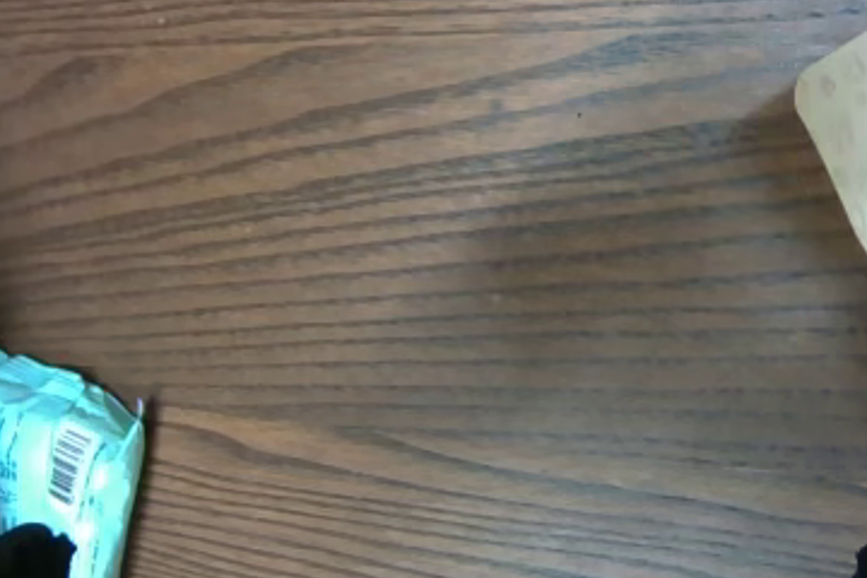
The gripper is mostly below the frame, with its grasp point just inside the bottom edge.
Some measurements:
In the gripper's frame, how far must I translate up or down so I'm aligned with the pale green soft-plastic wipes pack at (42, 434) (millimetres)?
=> 82 millimetres down
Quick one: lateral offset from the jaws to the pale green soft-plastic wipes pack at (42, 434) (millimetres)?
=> 148 millimetres left
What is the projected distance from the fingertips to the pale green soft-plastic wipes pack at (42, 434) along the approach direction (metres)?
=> Roughly 0.142 metres
